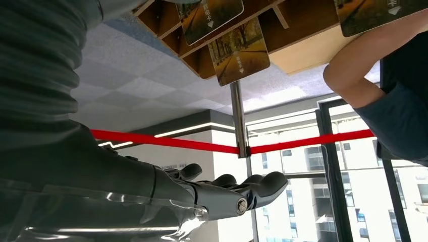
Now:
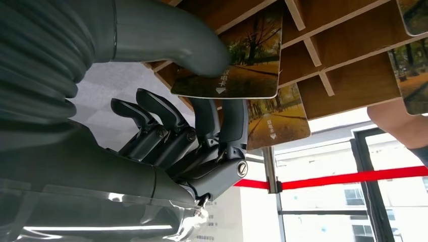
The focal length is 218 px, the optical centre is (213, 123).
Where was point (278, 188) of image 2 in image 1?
[248, 153]
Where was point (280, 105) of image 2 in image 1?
[246, 42]
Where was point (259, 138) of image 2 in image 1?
[230, 73]
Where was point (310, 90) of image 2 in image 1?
[270, 26]
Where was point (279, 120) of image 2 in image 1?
[245, 56]
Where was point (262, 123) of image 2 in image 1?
[232, 60]
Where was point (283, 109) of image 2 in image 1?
[248, 45]
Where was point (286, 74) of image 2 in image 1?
[251, 9]
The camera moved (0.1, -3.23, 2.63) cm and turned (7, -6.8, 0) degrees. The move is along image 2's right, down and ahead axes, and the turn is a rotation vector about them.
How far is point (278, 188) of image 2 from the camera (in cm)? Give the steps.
In image 1: (248, 153)
Lens distortion: small
With the camera's turn undone = (248, 153) rotated by (-7, 6.8, 0) degrees = (276, 182)
Shift in y = 182 - 188 = -6 px, too small to triangulate
Depth: about 120.2 cm
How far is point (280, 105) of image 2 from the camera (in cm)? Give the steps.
In image 1: (246, 42)
Lens distortion: small
With the camera's turn undone = (246, 42) rotated by (-7, 6.8, 0) degrees = (271, 70)
Shift in y = 70 - 105 = -35 px
Pixels from centre = 70 - 123 = -53 px
Depth = (focal length * move down - pixels from centre * move ahead) / shift = (218 * (-3.23) - (-53) * 2.63) / (-35) = (-704.14 - (-139.39)) / (-35) = -564.75 / (-35) = 16.1 cm
